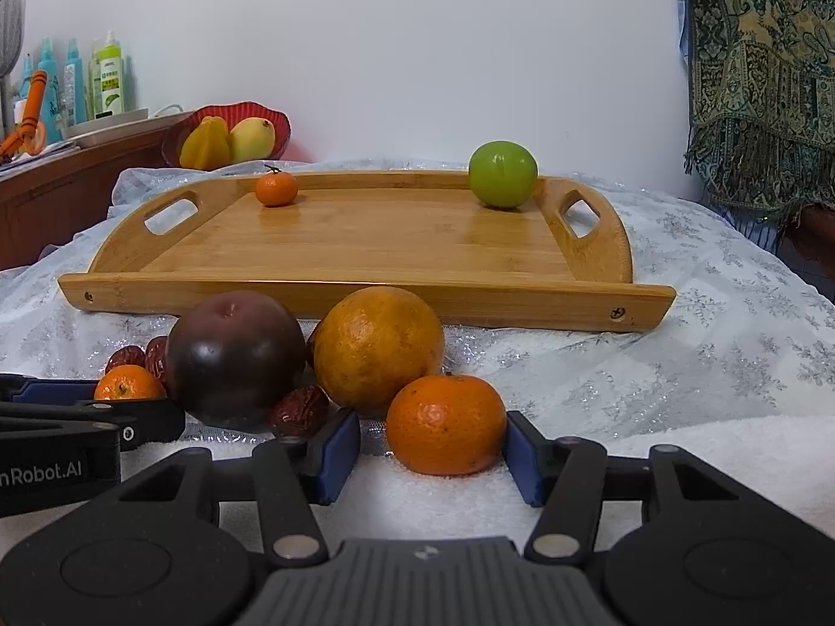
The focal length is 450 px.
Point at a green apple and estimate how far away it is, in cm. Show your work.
Pixel: (501, 166)
Edge pixels: (469, 166), (535, 182)
Span in the image = sqrt((535 - 469)^2 + (182 - 166)^2) = 68 px
Real span ≈ 5.7 cm
Depth = focal length * real span / span in the image = 450 * 5.7 / 68 = 37.7 cm
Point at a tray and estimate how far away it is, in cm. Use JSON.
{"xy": [415, 231], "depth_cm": 32.7}
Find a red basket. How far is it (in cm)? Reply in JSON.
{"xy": [172, 150], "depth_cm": 59.7}
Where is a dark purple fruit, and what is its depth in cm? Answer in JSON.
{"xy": [236, 349], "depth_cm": 16.2}
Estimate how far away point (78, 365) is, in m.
0.20
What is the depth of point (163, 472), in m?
0.08
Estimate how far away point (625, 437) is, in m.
0.16
